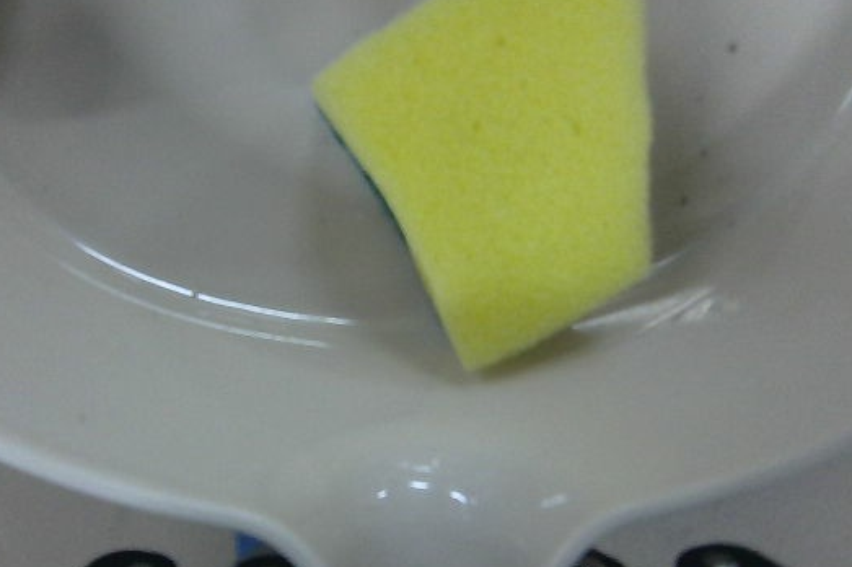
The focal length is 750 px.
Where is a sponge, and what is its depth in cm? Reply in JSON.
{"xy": [517, 150], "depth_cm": 13.9}
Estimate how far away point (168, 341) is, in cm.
15.8
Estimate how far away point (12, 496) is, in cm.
17.6
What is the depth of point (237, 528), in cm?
12.5
